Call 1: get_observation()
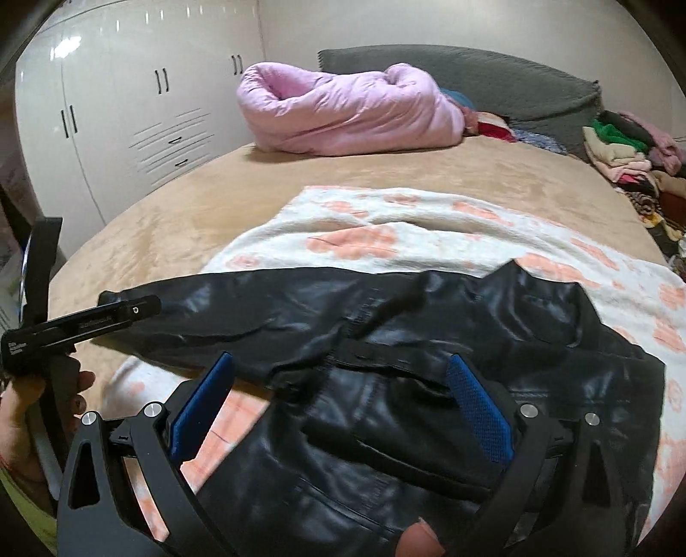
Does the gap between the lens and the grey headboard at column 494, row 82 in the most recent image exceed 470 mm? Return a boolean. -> True
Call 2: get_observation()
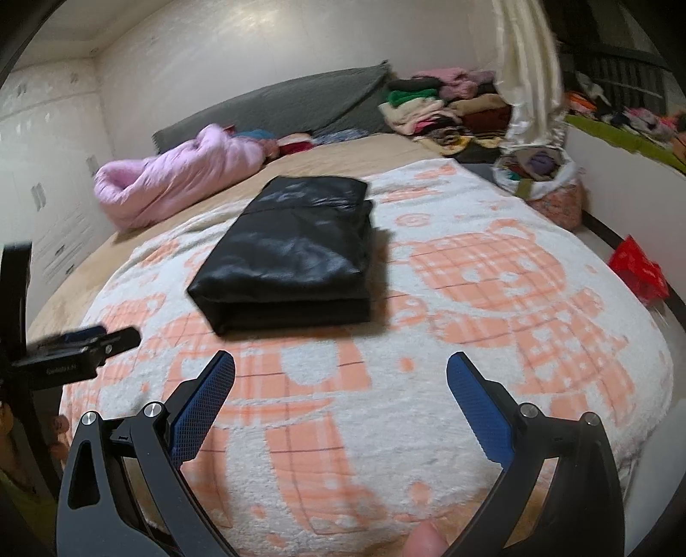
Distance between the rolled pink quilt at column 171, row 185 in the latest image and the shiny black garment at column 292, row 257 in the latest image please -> Roughly 1068 mm.
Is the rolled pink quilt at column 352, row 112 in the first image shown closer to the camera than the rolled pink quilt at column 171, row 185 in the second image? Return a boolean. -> True
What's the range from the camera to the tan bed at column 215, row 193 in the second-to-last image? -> Roughly 700 mm.
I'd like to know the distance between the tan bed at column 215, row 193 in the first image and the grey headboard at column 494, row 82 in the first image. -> Roughly 1809 mm.
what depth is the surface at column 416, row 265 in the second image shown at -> Roughly 337 mm.
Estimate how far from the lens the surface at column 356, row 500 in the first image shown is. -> Roughly 149 mm.
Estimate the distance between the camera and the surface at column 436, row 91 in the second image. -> Roughly 1338 mm.
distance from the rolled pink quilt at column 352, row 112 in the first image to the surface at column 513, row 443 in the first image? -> Roughly 900 mm.
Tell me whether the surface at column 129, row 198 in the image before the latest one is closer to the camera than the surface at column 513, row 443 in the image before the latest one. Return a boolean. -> False
